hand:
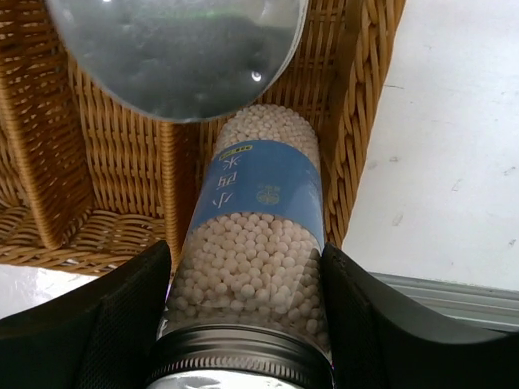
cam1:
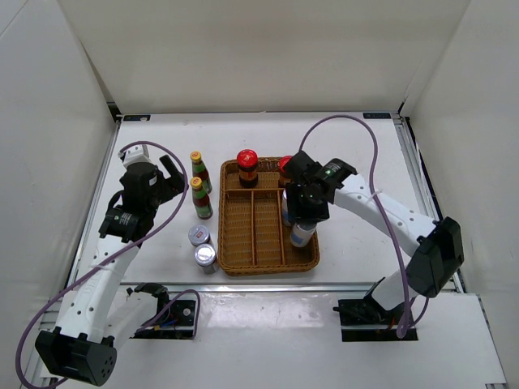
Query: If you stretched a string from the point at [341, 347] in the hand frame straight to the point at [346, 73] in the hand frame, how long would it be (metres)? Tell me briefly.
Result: Close to 0.135 metres.
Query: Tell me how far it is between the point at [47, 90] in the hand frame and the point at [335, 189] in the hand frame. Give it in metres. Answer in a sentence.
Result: It comes to 0.181 metres.
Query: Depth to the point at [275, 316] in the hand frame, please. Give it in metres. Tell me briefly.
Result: Estimated at 0.110 metres.
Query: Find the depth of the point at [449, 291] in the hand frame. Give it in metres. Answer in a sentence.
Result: I'd say 0.330 metres.
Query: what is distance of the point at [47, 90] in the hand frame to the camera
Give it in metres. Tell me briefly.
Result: 0.237 metres or so.
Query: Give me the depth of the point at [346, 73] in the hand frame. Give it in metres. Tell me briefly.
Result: 0.194 metres from the camera.
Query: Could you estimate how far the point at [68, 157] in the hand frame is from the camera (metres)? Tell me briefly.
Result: Around 0.266 metres.
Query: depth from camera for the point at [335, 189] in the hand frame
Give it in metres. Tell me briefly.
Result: About 0.217 metres.
